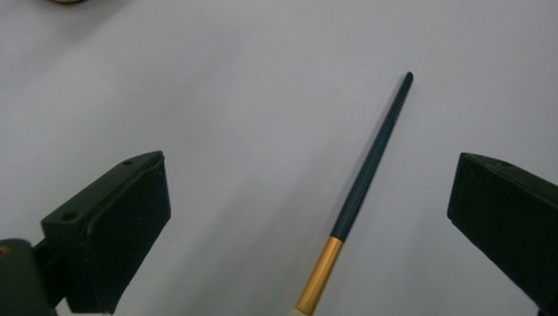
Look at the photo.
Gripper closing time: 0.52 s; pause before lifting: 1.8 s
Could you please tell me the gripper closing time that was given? 0.52 s
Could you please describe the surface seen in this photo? A plain, pale grey or white surface
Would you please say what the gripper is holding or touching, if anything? The gripper is open and does not appear to be holding anything.
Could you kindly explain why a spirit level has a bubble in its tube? The bubble rests between the centre marks when the surface is level.
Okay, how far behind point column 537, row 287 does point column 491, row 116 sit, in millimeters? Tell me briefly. That's about 100 mm.
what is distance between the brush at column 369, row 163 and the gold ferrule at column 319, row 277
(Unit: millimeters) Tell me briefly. Around 62 mm.
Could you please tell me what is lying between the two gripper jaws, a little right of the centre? A slim dark stick with a gold end, like a brush handle
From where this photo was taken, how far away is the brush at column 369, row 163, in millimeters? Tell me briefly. About 150 mm.
